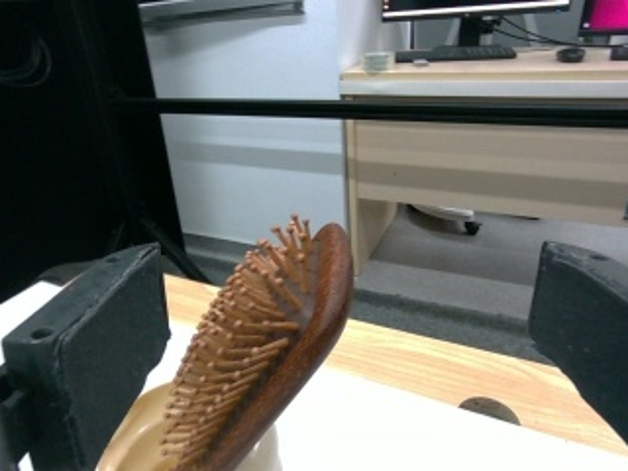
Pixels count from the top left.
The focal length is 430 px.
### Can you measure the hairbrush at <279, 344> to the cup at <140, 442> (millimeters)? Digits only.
135

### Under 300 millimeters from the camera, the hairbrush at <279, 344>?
yes

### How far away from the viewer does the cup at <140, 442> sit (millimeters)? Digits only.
226

